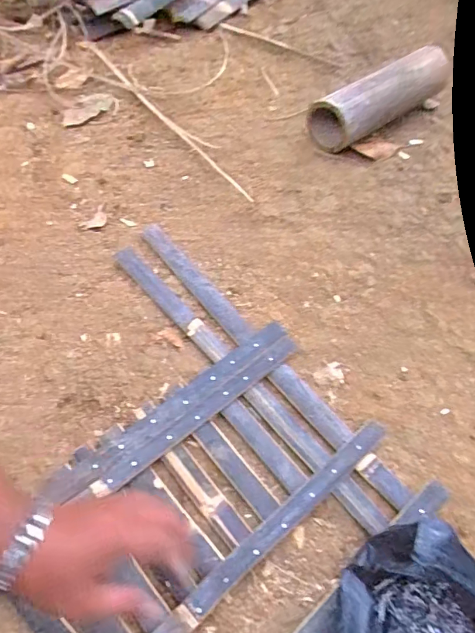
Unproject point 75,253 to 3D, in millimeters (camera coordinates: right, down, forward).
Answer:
(-253, -98, 683)

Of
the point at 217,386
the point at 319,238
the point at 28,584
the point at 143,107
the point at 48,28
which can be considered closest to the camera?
the point at 28,584

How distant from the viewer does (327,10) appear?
102.7 centimetres

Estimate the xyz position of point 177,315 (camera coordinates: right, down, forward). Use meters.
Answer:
(-0.085, -0.002, 0.620)

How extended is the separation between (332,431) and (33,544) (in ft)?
1.167

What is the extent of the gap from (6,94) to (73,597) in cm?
91.1

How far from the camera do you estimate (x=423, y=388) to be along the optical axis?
0.595 metres

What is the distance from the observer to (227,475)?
52.1 centimetres

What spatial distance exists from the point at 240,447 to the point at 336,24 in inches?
38.57

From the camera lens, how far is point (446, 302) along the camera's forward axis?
26.30 inches

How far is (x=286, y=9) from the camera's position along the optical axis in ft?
3.375

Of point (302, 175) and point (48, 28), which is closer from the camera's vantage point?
point (302, 175)

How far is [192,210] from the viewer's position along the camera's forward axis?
2.402 feet

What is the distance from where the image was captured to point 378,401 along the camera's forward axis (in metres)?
0.582

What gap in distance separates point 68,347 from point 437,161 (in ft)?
2.363

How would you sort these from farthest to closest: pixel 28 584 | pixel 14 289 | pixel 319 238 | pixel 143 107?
pixel 143 107, pixel 319 238, pixel 14 289, pixel 28 584

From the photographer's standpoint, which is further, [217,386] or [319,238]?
[319,238]

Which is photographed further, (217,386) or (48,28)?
(48,28)

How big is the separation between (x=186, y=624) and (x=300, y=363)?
322 mm

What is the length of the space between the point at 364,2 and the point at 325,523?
1.133 metres

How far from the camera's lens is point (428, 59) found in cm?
81.2

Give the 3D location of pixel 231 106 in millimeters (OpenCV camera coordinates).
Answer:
(-12, -422, 878)

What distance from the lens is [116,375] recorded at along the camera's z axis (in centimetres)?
57.9
